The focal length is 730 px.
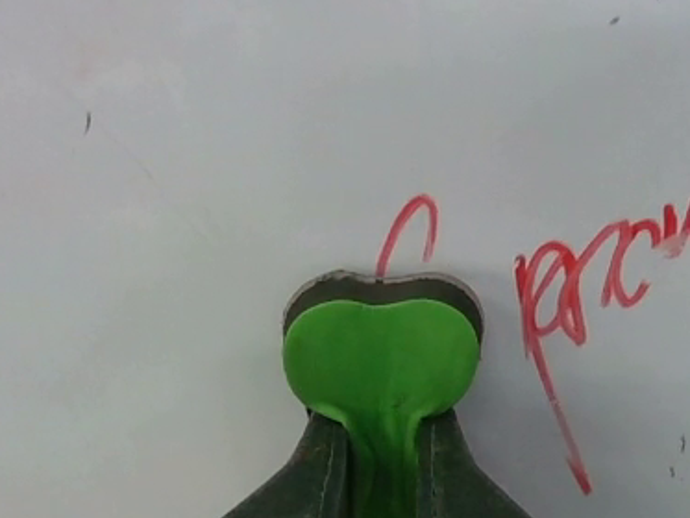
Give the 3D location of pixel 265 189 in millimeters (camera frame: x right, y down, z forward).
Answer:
(-15, -13, 143)

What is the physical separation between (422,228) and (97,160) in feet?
0.205

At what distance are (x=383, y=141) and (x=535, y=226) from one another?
35 millimetres

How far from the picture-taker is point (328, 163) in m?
0.142

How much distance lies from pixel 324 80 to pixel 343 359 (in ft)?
0.171

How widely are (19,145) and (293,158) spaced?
50 mm

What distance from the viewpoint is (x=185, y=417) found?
0.156m

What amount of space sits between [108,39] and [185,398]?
0.071 meters

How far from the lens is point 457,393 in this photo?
0.404ft

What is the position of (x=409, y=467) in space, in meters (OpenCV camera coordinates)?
(0.011, 0.036, 0.124)

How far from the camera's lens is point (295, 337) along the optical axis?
0.409ft

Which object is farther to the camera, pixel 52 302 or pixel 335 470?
pixel 52 302

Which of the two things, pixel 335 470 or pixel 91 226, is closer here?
pixel 335 470

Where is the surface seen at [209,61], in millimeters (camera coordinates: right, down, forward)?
(-24, -35, 138)

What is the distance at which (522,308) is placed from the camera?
5.95 inches

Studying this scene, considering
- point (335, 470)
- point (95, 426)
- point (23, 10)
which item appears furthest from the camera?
point (95, 426)

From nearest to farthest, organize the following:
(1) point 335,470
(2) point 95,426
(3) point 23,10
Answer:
(1) point 335,470 → (3) point 23,10 → (2) point 95,426

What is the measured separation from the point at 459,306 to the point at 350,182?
3.4 cm

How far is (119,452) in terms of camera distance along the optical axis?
159 mm

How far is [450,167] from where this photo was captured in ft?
0.467

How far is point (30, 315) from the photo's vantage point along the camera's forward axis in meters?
0.150

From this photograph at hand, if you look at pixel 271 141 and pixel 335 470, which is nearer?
pixel 335 470

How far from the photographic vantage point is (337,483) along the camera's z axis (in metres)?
0.103
